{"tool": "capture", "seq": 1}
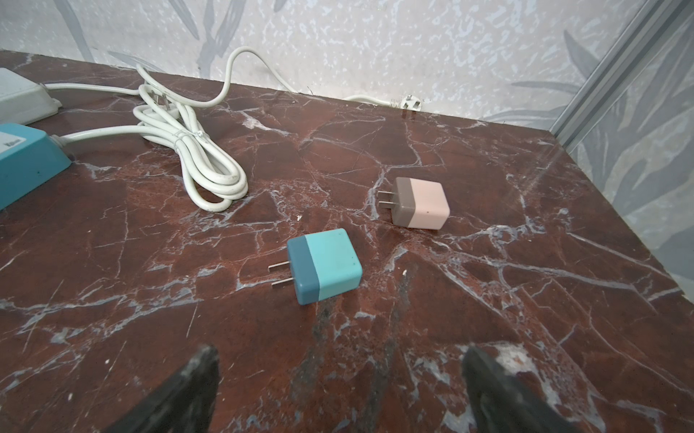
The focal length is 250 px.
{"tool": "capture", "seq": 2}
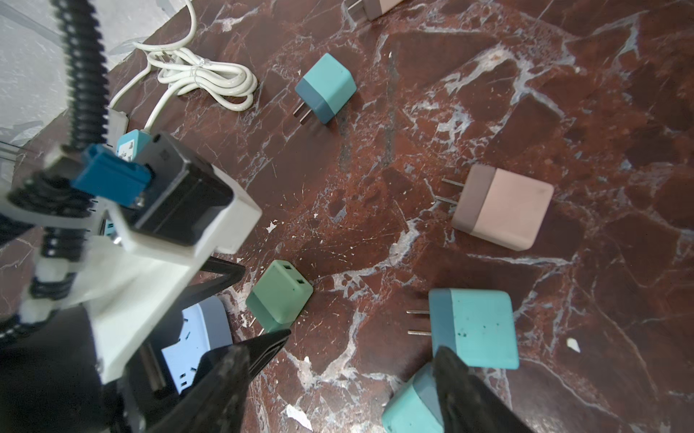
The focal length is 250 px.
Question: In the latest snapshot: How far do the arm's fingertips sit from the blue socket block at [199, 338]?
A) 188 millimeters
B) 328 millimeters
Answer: A)

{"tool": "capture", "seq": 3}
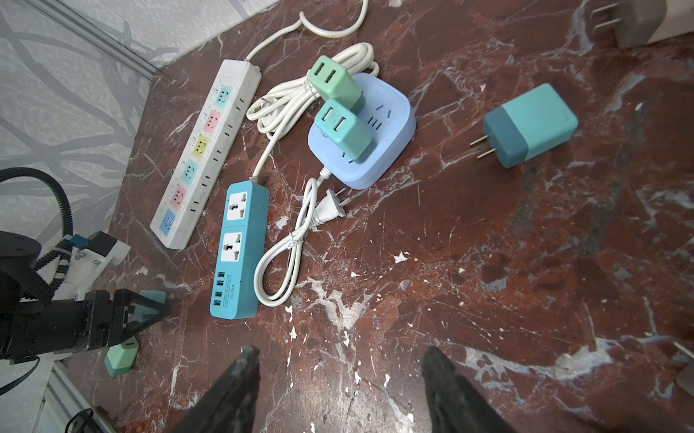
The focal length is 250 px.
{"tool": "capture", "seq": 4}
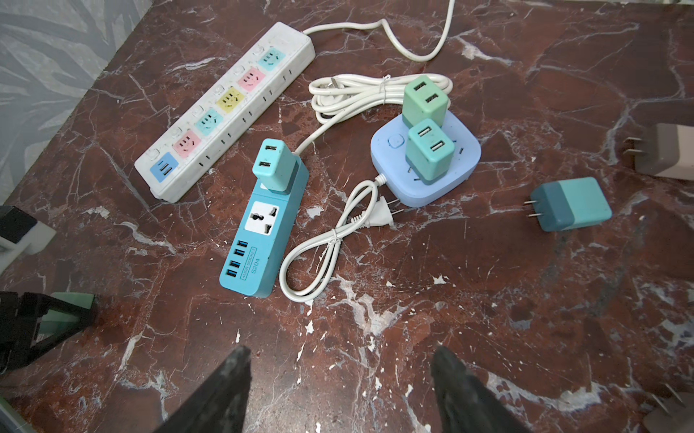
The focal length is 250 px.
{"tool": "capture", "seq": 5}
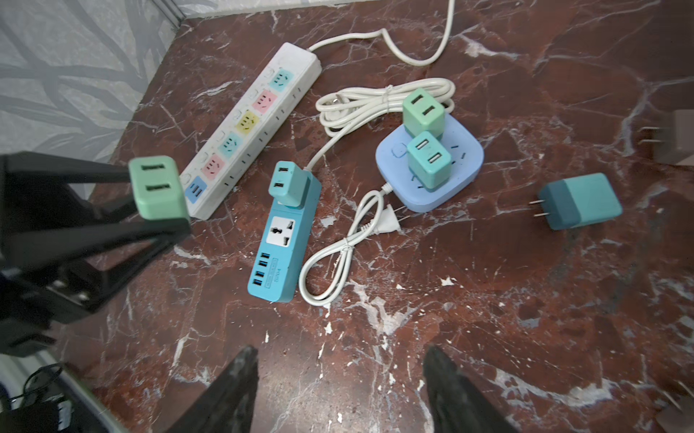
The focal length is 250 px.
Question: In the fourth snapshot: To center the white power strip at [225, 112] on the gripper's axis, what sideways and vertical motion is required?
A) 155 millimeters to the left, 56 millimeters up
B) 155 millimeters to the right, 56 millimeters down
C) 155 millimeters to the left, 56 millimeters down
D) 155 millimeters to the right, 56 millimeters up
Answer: A)

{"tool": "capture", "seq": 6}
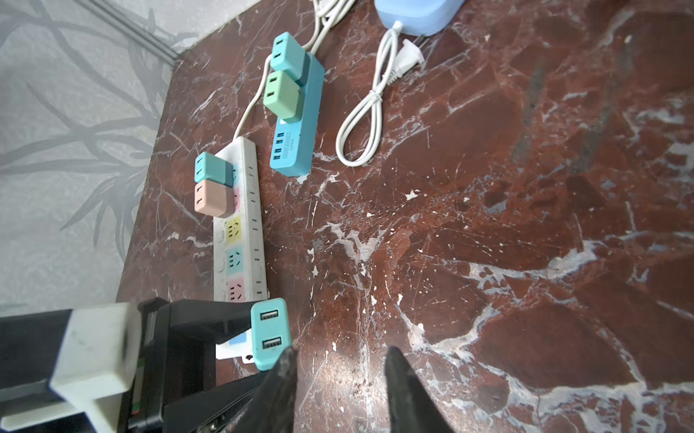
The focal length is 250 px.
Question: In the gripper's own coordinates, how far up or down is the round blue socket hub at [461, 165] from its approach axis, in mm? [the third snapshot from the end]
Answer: 19 millimeters up.

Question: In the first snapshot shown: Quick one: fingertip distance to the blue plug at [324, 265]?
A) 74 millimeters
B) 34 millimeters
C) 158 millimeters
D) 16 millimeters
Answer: A)

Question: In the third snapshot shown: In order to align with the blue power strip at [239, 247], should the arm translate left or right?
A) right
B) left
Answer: B)

